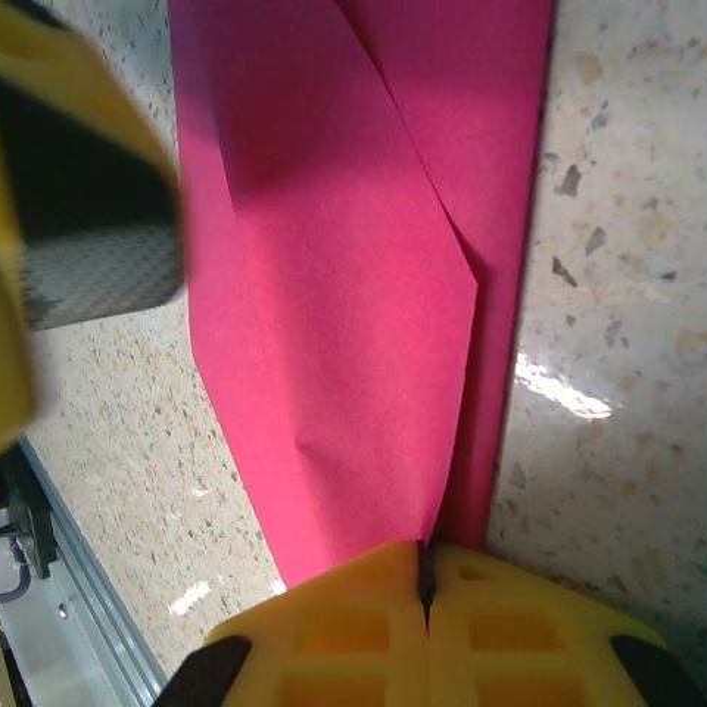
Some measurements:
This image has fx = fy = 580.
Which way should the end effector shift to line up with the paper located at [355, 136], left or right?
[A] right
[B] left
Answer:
[B] left
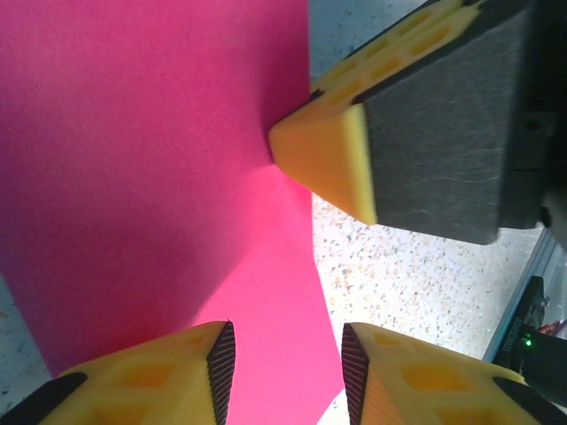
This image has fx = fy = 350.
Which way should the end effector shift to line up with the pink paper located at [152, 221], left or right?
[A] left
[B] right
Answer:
[A] left
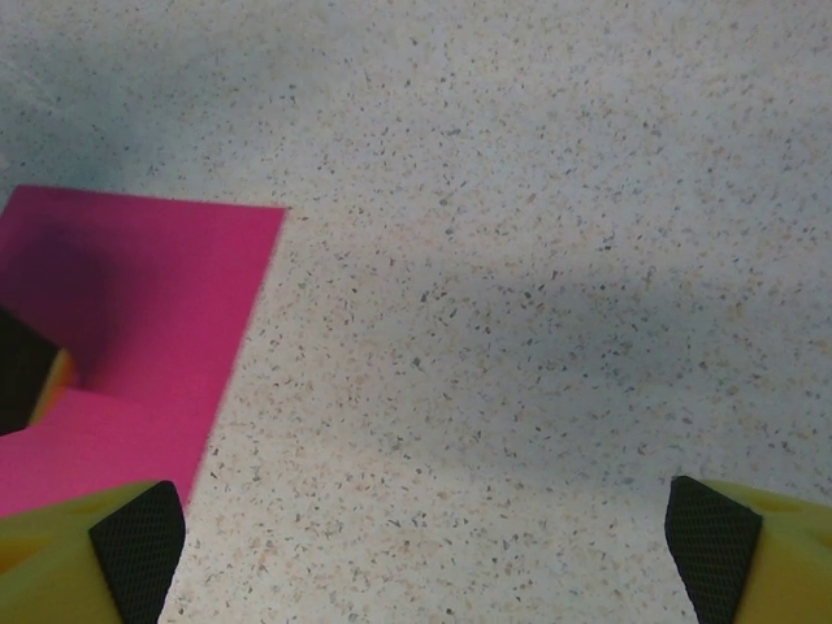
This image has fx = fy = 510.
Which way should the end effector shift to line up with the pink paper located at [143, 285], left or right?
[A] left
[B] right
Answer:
[A] left
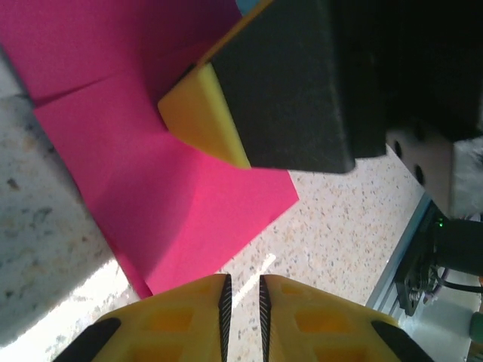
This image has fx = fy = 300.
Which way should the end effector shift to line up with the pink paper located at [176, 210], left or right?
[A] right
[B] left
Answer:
[B] left
